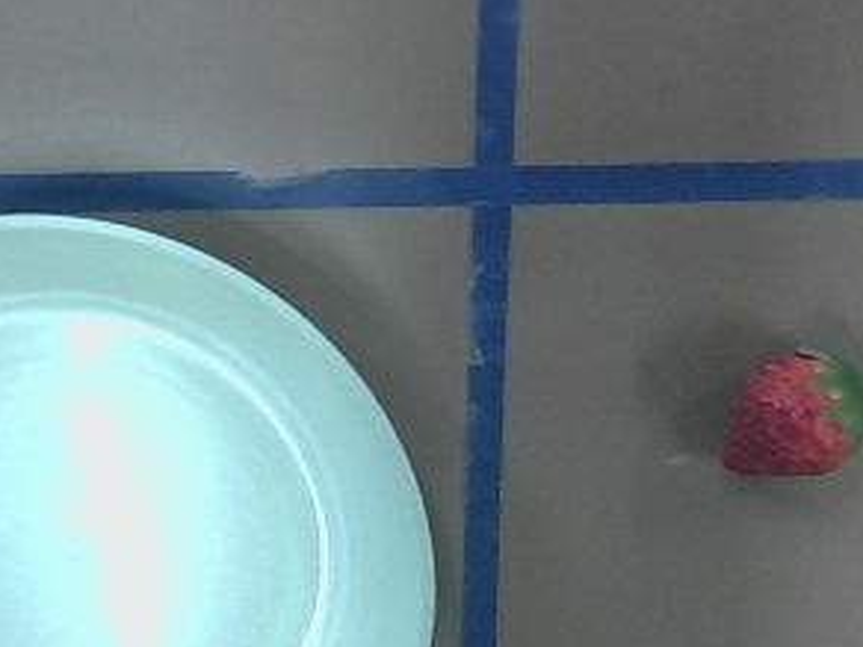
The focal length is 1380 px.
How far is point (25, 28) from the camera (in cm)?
33.5
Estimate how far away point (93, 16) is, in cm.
33.4
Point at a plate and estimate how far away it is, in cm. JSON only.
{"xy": [60, 553], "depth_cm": 37.3}
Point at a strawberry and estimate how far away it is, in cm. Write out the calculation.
Pixel: (799, 415)
Edge pixels: (780, 476), (827, 355)
Span in the image = √((827 - 780)² + (476 - 355)²) = 130 px
Physical span ≈ 3.1 cm
Depth = focal length × physical span / span in the image = 1380 × 3.1 / 130 = 32.9 cm
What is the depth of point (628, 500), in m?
0.367
